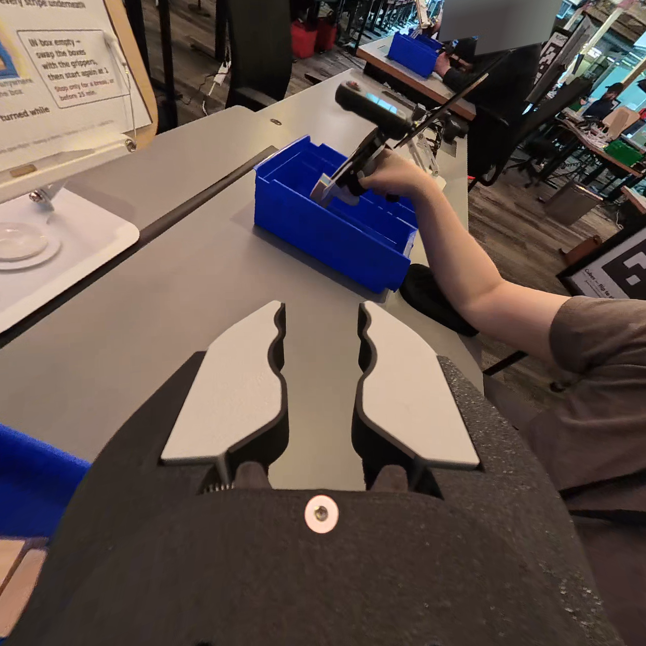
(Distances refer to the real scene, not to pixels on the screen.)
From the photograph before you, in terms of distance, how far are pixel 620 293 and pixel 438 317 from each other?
54.4 cm

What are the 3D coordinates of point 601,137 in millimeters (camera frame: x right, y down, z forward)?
(3437, -2289, 3363)

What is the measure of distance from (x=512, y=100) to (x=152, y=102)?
2105mm

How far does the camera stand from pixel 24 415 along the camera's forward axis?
251 millimetres

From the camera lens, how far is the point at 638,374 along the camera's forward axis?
32.8cm

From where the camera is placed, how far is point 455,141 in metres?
1.42

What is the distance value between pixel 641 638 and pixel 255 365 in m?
0.43

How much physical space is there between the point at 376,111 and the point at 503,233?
2.94m

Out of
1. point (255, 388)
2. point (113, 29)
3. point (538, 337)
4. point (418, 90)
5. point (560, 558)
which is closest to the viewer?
point (560, 558)

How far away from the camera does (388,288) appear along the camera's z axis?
1.744 feet

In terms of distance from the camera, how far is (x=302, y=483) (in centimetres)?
29.7

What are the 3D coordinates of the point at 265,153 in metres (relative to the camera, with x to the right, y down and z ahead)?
(-0.135, -0.402, 0.651)

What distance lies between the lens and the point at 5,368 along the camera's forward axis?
0.27 meters

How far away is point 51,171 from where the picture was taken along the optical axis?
0.24m

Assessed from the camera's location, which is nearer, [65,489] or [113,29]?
[65,489]

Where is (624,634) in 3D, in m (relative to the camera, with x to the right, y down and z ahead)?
(0.280, 0.289, 0.255)

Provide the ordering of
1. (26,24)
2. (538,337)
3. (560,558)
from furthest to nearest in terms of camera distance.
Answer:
(538,337), (26,24), (560,558)

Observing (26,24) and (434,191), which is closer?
(26,24)

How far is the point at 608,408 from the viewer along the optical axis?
343mm

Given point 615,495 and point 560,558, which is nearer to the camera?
point 560,558

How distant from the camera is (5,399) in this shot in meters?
0.25

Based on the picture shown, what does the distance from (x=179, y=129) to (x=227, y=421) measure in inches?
28.68

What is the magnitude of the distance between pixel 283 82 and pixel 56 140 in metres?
1.53
